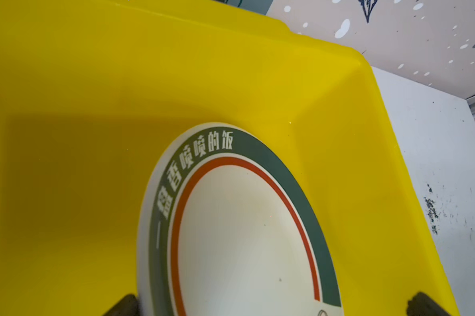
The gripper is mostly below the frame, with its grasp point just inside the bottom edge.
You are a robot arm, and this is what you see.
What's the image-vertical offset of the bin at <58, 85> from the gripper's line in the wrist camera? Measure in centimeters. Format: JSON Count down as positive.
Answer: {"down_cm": -5.3}
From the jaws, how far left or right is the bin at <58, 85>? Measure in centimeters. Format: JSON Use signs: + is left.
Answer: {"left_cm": 11.6}
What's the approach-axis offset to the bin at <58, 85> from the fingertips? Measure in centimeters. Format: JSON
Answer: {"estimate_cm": 8.7}
